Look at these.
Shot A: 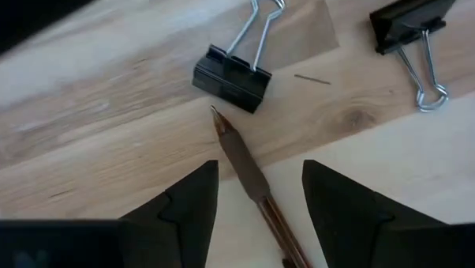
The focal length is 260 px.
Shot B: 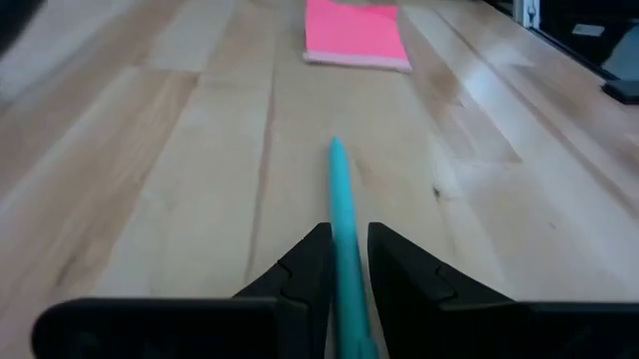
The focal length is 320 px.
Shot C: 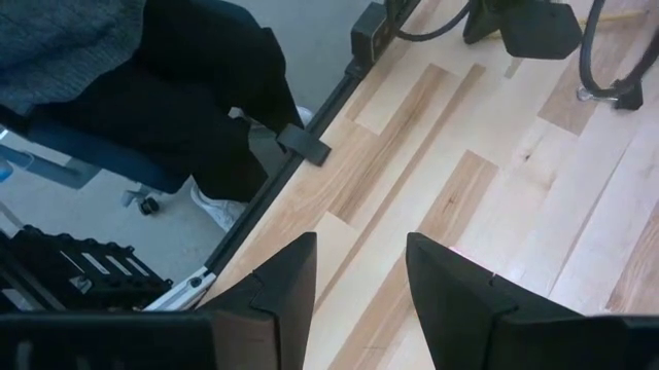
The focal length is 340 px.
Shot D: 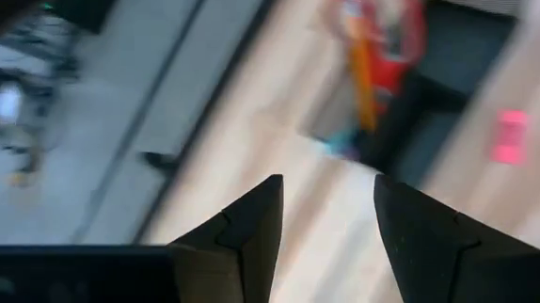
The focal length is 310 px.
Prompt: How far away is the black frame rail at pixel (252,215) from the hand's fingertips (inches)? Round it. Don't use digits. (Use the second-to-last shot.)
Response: eleven inches

